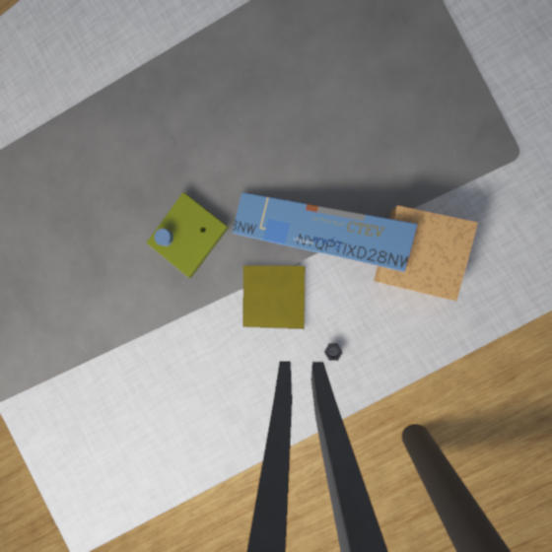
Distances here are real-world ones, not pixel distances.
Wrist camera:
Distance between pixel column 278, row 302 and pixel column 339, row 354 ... 3.1 inches
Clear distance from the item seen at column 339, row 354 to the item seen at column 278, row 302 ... 1.1 inches
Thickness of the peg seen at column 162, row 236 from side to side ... 0.7 inches
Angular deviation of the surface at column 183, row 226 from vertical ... 90°
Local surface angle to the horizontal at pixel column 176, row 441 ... 0°
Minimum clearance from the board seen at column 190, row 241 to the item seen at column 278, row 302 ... 1.5 inches
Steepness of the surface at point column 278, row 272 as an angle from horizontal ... 0°
